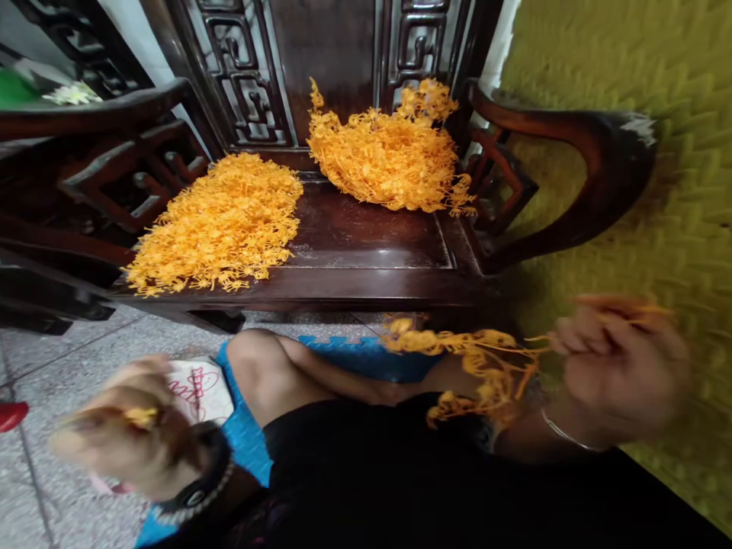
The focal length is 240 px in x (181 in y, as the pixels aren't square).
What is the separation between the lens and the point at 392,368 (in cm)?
59.9

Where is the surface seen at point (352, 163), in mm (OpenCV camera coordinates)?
(-25, -277, 445)

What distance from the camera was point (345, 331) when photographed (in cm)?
67.0

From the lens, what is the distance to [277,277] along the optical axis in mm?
394

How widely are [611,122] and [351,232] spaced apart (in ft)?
1.206

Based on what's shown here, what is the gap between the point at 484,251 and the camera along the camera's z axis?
40.2 cm

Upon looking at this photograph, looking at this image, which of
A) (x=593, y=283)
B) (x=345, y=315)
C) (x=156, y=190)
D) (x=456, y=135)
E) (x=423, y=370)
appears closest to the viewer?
(x=593, y=283)

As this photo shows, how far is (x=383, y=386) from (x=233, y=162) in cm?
72.8

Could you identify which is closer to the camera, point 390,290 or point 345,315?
point 390,290

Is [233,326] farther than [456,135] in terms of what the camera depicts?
Yes

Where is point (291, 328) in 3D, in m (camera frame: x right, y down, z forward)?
(-0.208, 0.200, 0.678)

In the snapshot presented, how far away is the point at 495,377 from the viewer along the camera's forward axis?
289 mm

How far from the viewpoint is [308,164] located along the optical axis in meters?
0.613

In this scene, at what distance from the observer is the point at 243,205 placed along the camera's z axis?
15.08 inches

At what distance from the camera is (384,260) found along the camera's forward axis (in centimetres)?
42.2

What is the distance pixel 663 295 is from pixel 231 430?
762 millimetres

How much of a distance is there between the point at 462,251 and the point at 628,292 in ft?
0.733

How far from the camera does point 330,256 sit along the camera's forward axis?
43.0 cm

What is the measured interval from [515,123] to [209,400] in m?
0.828

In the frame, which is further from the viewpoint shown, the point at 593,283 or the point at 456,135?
the point at 456,135

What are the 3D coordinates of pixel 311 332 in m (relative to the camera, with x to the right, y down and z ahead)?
(-0.150, 0.211, 0.672)

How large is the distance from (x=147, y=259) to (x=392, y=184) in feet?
1.442

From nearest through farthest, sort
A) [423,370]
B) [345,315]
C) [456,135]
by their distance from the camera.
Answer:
1. [456,135]
2. [423,370]
3. [345,315]
